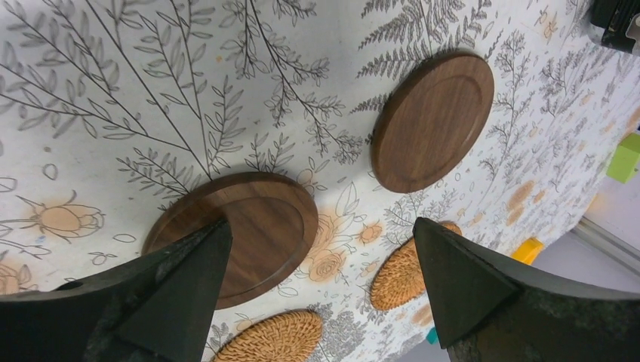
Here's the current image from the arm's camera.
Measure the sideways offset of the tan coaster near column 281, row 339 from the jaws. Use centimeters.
Approximately 3.1 centimeters left.
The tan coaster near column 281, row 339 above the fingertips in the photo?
No.
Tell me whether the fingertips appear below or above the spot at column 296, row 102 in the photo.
In the photo, the fingertips are below the spot at column 296, row 102.
